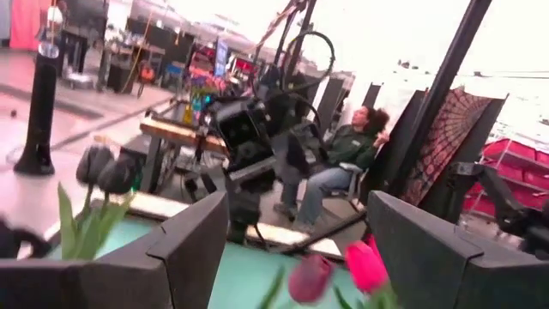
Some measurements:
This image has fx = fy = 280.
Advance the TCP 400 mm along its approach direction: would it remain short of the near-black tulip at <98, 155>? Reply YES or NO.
NO.
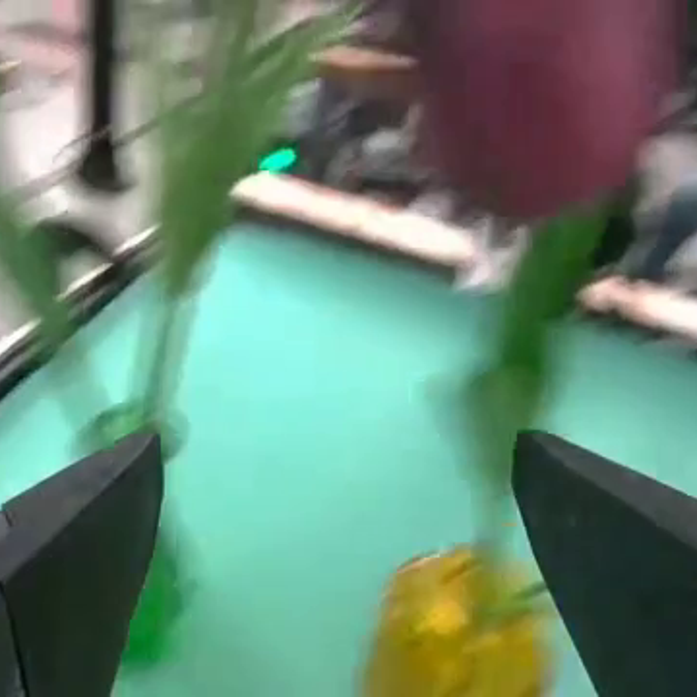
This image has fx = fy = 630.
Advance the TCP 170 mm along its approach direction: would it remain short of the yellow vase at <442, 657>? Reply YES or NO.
NO.
